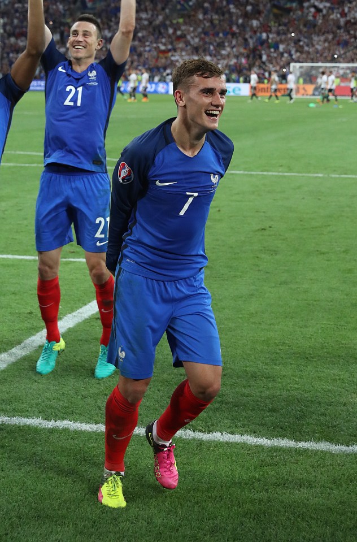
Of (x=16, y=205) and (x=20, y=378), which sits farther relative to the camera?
(x=16, y=205)

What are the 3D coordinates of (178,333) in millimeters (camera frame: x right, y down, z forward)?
(-1, 295, 3246)

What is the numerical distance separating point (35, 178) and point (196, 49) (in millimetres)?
44889

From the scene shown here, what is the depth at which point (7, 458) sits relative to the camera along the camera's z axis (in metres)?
3.64

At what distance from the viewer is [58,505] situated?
3.20 metres

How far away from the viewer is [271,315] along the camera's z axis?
5.97m

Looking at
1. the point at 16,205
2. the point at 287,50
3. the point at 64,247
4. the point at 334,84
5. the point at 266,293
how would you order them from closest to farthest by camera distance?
1. the point at 266,293
2. the point at 64,247
3. the point at 16,205
4. the point at 334,84
5. the point at 287,50

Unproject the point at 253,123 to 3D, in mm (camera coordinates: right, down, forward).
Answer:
(2598, -5080, 23594)

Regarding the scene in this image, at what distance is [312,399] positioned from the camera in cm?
437

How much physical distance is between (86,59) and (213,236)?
14.0 feet

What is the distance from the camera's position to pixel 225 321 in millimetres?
5793

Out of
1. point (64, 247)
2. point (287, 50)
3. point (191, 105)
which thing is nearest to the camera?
point (191, 105)

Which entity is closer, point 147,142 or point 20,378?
point 147,142

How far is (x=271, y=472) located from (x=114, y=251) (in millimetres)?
1386

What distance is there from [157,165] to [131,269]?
0.51m

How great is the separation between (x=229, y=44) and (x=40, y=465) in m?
53.3

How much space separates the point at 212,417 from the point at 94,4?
58028mm

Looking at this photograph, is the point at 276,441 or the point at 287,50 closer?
the point at 276,441

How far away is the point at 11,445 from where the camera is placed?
3.77 m

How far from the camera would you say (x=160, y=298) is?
322 centimetres

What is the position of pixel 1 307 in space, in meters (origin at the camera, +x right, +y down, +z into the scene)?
(-1.57, 0.32, 6.08)

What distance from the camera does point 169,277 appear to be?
10.6ft

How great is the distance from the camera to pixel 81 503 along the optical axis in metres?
3.24
